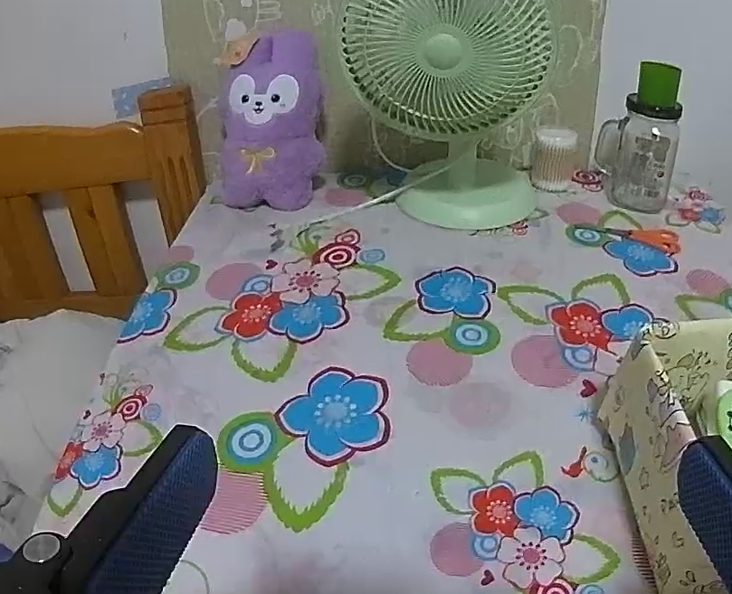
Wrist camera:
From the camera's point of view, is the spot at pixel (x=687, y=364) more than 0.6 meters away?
no
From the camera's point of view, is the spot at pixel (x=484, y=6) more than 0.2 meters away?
yes
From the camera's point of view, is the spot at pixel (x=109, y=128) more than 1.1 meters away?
no
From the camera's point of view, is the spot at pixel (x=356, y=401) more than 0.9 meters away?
no
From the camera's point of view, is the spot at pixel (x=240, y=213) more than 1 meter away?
no
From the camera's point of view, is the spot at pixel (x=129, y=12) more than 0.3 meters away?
yes
